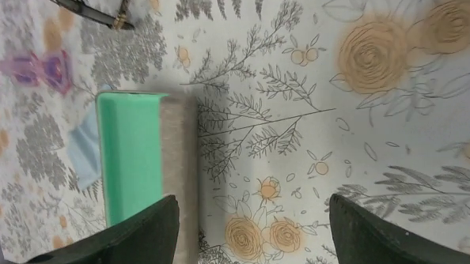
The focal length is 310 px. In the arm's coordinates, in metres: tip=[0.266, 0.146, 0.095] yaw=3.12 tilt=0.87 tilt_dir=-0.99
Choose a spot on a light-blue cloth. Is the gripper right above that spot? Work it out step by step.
Light-blue cloth: pixel (83, 148)
Spot straight below the gripper: (320, 172)
Offset right in the image ≈ -0.300 m
Offset up in the image ≈ -0.004 m
Image right, in the arm's axes = (cos(yaw), sin(yaw)) = (cos(3.12), sin(3.12)) = (-1.000, 0.022)
Image up, in the arm's axes = (-sin(yaw), cos(yaw)) = (-0.022, -1.000)
Move = offset right * image right + offset up * image up = -0.300 * (-1.000, 0.022) + (-0.004) * (-0.022, -1.000) = (0.300, -0.003) m
New position = tip + move = (0.266, 0.146) + (0.300, -0.003) = (0.566, 0.143) m
Length of the move = sqrt(0.300^2 + (-0.003)^2) = 0.300 m
Lined up (within 0.02 m)? 0.300 >= 0.02, so no
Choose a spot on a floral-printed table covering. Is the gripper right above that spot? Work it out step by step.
Floral-printed table covering: pixel (354, 84)
Spot straight below the gripper: (320, 172)
Offset right in the image ≈ 0.021 m
Offset up in the image ≈ 0.058 m
Image right, in the arm's axes = (cos(yaw), sin(yaw)) = (cos(3.12), sin(3.12)) = (-1.000, 0.022)
Image up, in the arm's axes = (-sin(yaw), cos(yaw)) = (-0.022, -1.000)
Move = offset right * image right + offset up * image up = 0.021 * (-1.000, 0.022) + 0.058 * (-0.022, -1.000) = (-0.022, -0.058) m
New position = tip + move = (0.266, 0.146) + (-0.022, -0.058) = (0.244, 0.088) m
Length of the move = sqrt((-0.022)^2 + (-0.058)^2) = 0.062 m
Lined up (within 0.02 m)? 0.062 >= 0.02, so no
